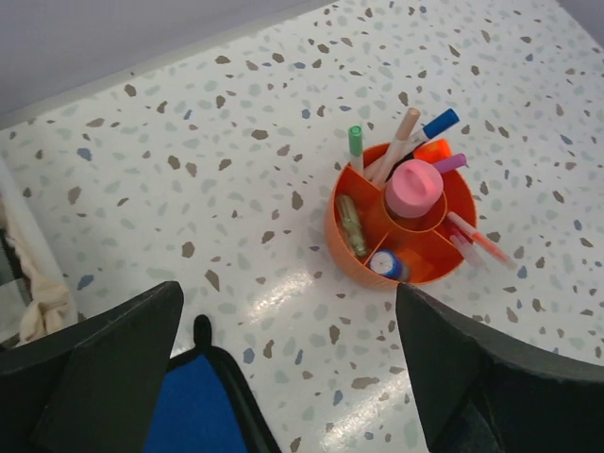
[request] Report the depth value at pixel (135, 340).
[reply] 106 mm
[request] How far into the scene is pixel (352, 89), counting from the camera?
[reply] 521 mm
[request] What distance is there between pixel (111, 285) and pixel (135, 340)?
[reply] 327 mm
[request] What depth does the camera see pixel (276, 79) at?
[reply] 507 mm
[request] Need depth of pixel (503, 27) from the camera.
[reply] 609 mm
